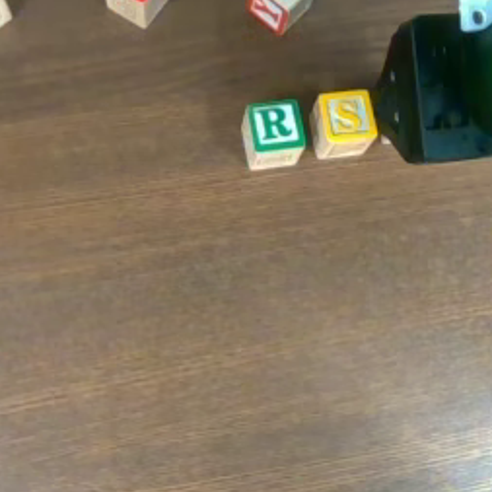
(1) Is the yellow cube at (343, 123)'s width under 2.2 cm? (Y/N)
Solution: N
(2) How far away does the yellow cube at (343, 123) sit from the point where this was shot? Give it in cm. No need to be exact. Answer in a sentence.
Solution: The distance from the camera to the yellow cube at (343, 123) is 36 cm.
